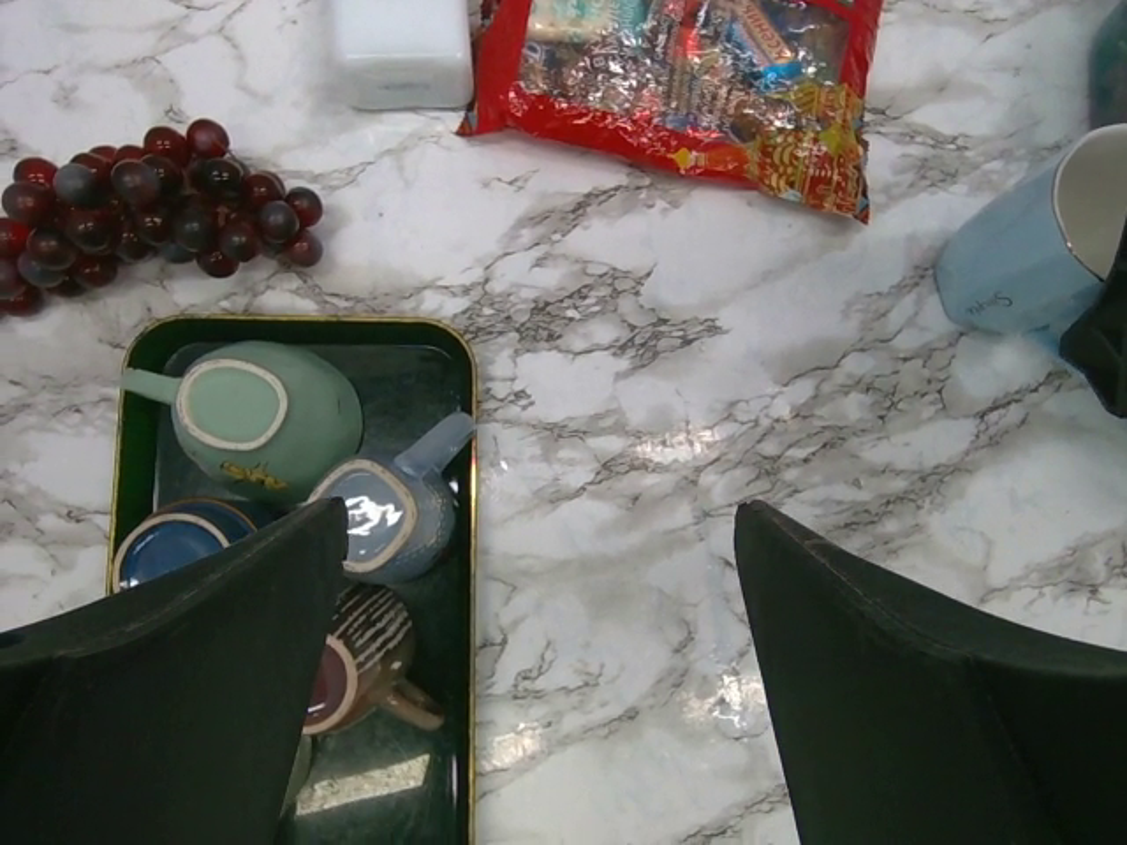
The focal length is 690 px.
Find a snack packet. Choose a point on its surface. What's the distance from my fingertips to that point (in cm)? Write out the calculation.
Where the fingertips would meet: at (538, 518), depth ~ 14.9 cm
Snack packet: at (742, 92), depth ~ 39.6 cm
Forward = object depth - fingertip depth = 39.6 - 14.9 = 24.7 cm
Right of the fingertips ~ 10.7 cm
Down from the fingertips ~ -21.5 cm
Straight-line distance = sqrt(forward**2 + right**2 + down**2) = sqrt(24.7**2 + 10.7**2 + (-21.5)**2) = 34.5 cm
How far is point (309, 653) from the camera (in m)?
0.128
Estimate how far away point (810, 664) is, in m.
0.104
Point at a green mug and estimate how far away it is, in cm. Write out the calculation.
Pixel: (268, 414)
Opposite edges: (190, 458), (304, 351)
Apparent size = sqrt((304 - 190)**2 + (458 - 351)**2) = 156 px
Actual size ~ 7.5 cm
Depth = focal length * actual size / apparent size = 690 * 7.5 / 156 = 33.2 cm
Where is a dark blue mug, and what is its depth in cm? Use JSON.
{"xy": [185, 532], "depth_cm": 28.8}
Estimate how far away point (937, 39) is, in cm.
44.6
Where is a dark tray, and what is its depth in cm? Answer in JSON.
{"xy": [390, 782], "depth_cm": 35.9}
